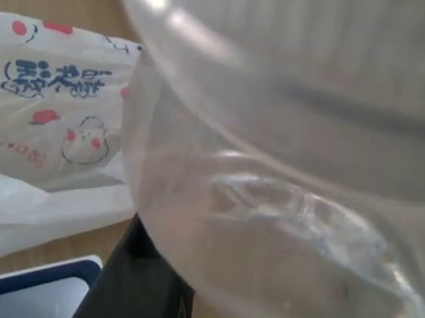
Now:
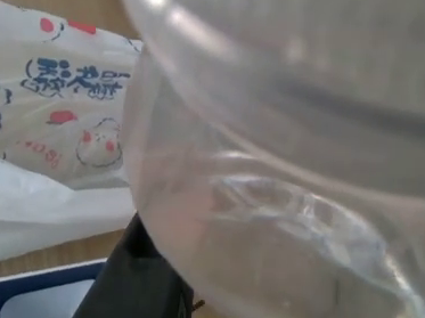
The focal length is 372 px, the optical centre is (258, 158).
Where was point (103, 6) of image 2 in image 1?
[88, 0]
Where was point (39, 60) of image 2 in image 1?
[17, 62]
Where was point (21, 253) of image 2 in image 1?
[6, 253]
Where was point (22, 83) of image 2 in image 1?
[2, 85]
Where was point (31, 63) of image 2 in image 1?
[9, 65]
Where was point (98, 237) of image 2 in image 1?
[84, 235]
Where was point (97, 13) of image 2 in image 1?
[83, 7]
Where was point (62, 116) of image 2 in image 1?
[45, 116]
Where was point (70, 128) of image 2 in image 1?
[52, 127]
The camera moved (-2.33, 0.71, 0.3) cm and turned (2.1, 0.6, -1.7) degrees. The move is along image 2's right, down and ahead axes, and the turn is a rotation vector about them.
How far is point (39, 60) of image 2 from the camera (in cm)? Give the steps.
Match in image 1: (17, 62)
Lens distortion: small
Without the rotation = (17, 62) rotated by (-2.1, -0.6, 1.7) degrees = (16, 69)
Disparity in x = 16 − 39 = -23 px
Pixels from centre = 16 − 258 = -242 px
Depth = (focal length × move right − pixels from centre × move ahead) ÷ disparity = (372 × (-2.33) − (-242) × 0.3) ÷ (-23) = (-866.76 − (-72.6)) ÷ (-23) = -794.16 ÷ (-23) = 34.5 cm
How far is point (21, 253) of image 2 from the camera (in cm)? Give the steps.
Match in image 1: (6, 253)
Lens distortion: too large to triangulate
Depth by eye ≈ 29.1 cm
